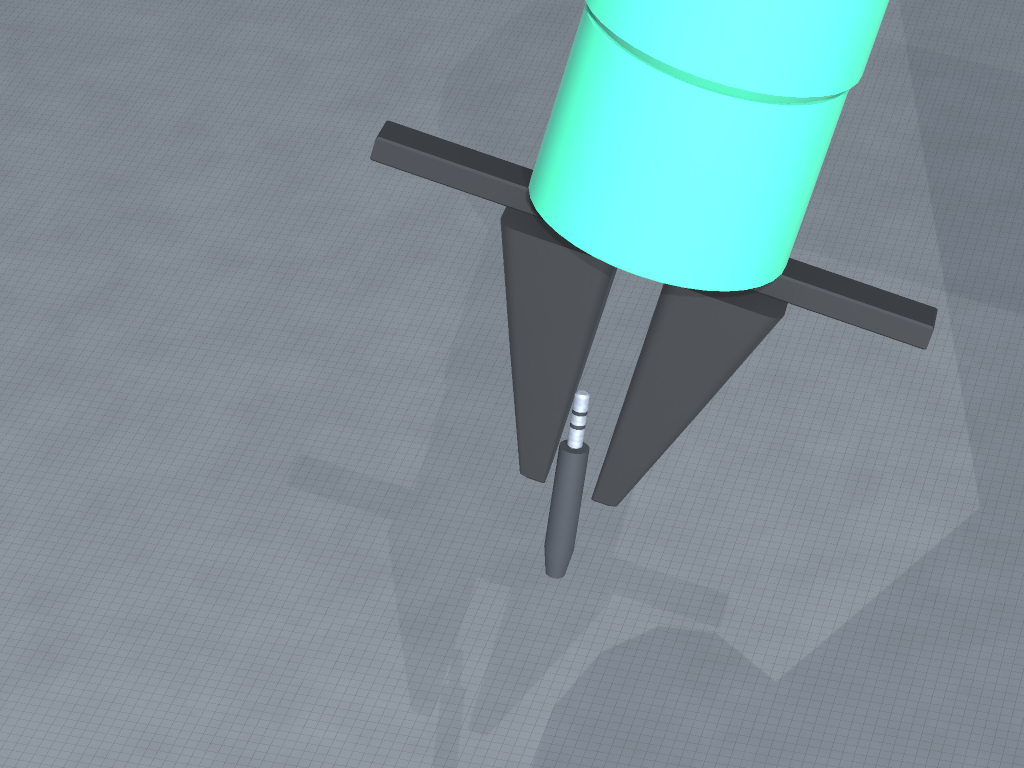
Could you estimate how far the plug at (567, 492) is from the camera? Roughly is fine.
0.8 meters

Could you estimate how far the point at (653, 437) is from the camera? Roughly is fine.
0.8 meters

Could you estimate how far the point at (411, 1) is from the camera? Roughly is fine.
3.6 meters

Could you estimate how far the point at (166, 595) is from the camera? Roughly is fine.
2.8 meters

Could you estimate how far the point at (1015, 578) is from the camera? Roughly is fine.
2.8 meters

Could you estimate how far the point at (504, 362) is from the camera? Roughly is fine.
3.0 meters

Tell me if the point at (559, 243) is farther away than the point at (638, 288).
no

